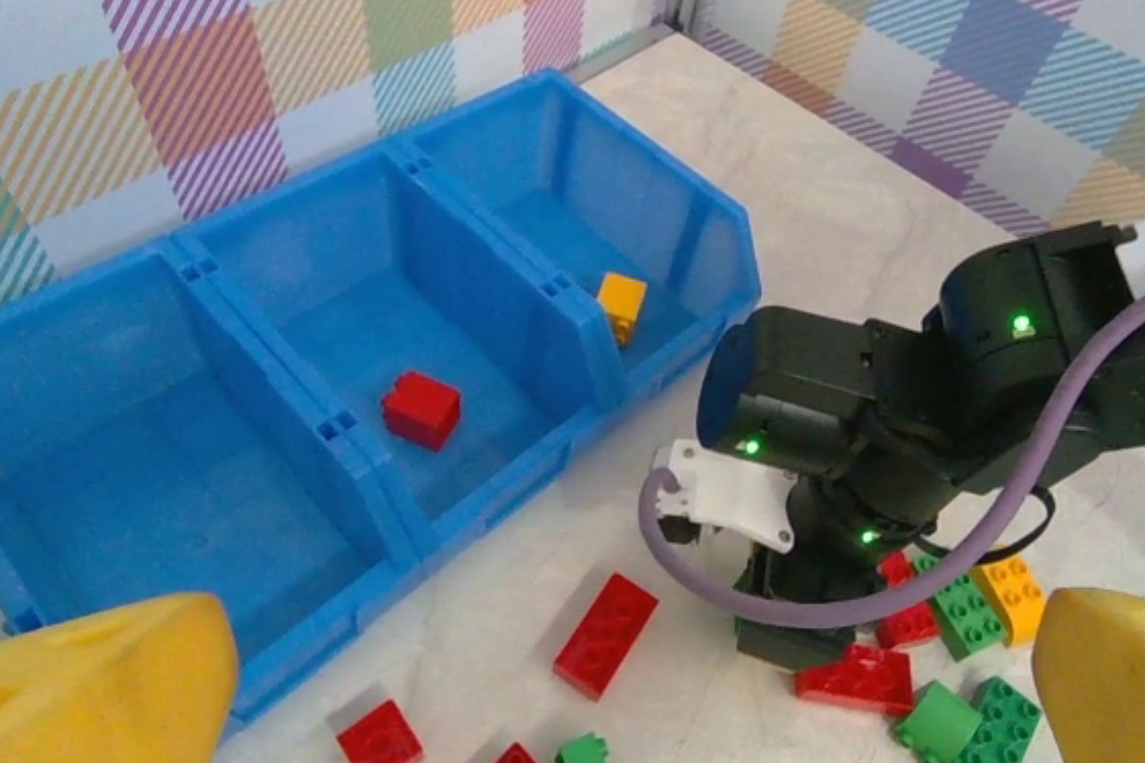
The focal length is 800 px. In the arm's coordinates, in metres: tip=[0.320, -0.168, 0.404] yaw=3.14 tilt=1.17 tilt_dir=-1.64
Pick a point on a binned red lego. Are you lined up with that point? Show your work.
Binned red lego: pixel (421, 407)
Spot straight below the gripper: below the picture
Gap right in the picture ≈ -0.080 m
Gap up in the picture ≈ 0.265 m
Picture right, in the arm's axes = (cos(yaw), sin(yaw)) = (cos(3.14), sin(3.14)) = (-1.000, 0.002)
Picture up, in the arm's axes = (-sin(yaw), cos(yaw)) = (-0.002, -1.000)
Move = gap right × picture right + gap up × picture up = -0.080 × (-1.000, 0.002) + 0.265 × (-0.002, -1.000) = (0.079, -0.265) m
Target = tip + move = (0.320, -0.168) + (0.079, -0.265) = (0.399, -0.433) m
Distance to move = √(0.079² + (-0.265)²) = 0.277 m
Lined up (within 0.02 m)? 0.277 ≥ 0.02, so no
